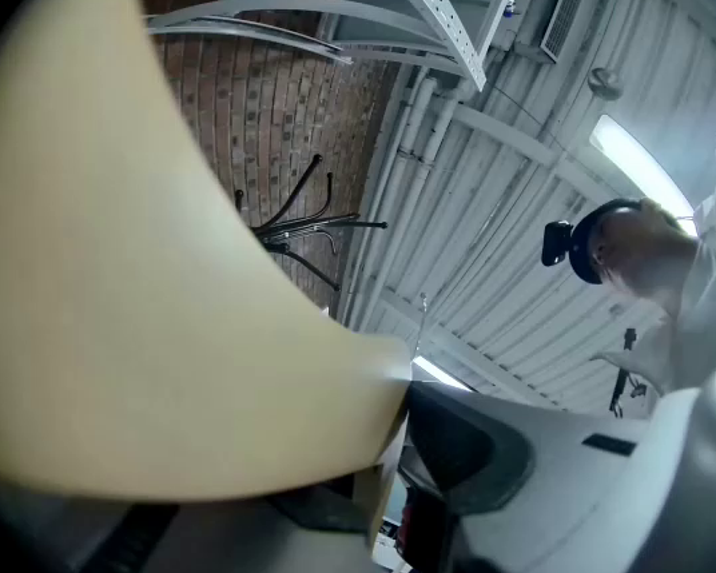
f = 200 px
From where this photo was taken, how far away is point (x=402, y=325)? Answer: 2651 millimeters.
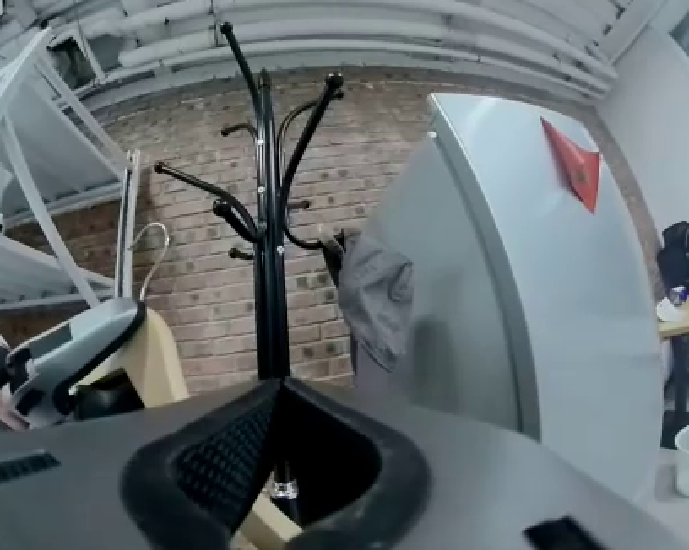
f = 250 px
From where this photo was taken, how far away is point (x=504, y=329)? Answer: 341 millimeters.
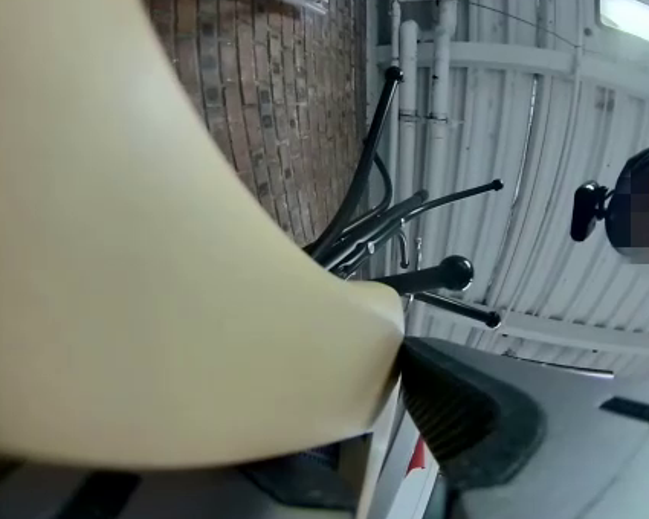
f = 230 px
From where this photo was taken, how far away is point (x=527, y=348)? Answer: 1744 millimeters.
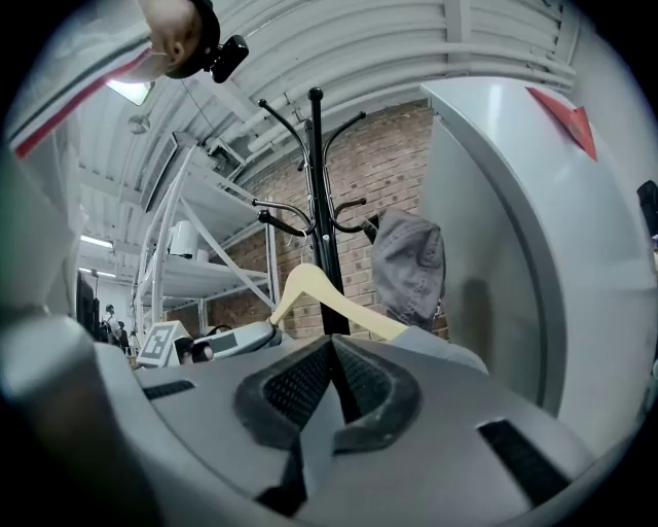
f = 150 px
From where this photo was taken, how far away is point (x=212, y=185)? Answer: 659 millimeters.
